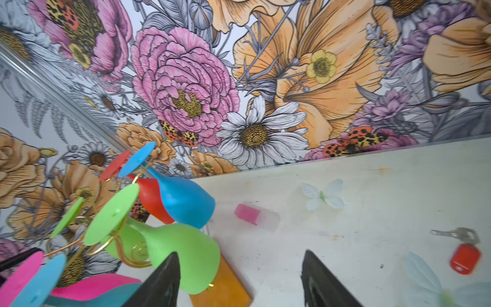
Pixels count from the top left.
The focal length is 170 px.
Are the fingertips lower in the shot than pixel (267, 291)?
No
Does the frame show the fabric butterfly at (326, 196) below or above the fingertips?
Above
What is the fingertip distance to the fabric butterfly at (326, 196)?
Approximately 16.0 inches
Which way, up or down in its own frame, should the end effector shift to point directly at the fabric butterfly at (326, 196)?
Down
